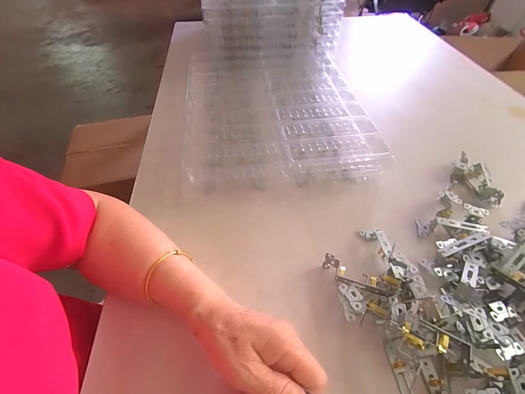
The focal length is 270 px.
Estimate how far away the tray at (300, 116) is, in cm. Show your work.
Edge pixels: (184, 149), (389, 149)
Real size: about 42.5 cm
Size in pixels = 389 - 184 = 205 px
Distance from the camera = focal length * real size / size in pixels = 270 * 42.5 / 205 = 56.0 cm
